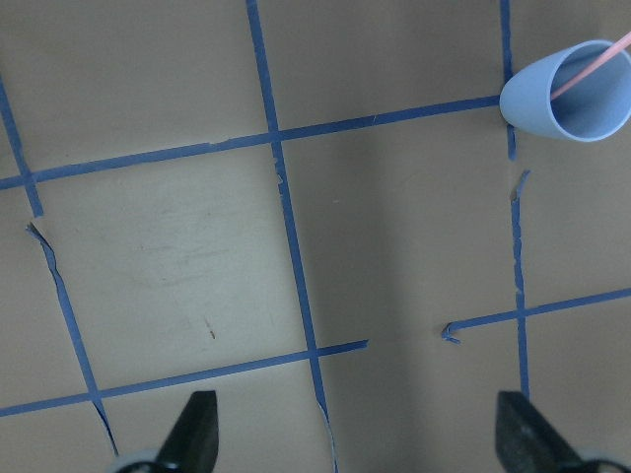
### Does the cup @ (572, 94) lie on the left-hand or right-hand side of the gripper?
right

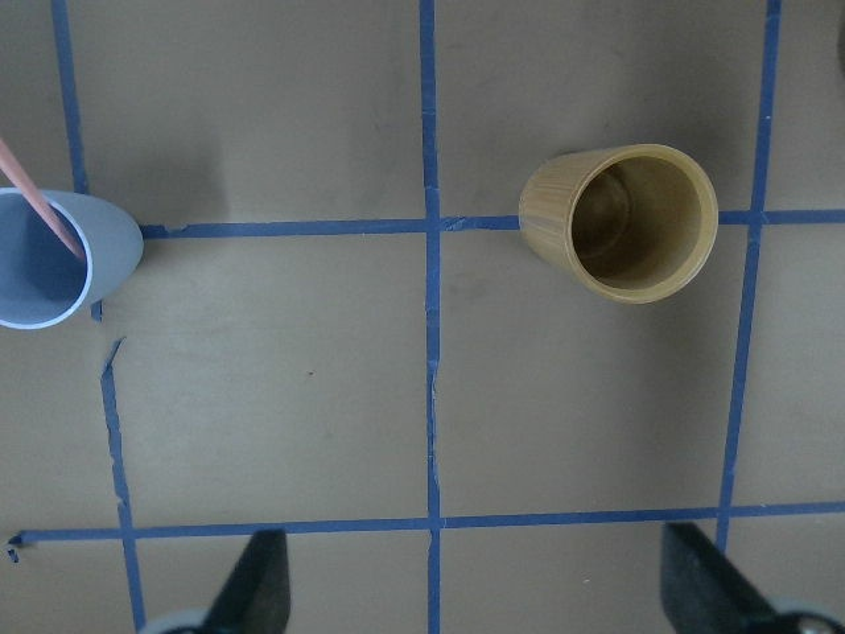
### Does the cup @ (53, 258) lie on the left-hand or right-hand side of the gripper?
left

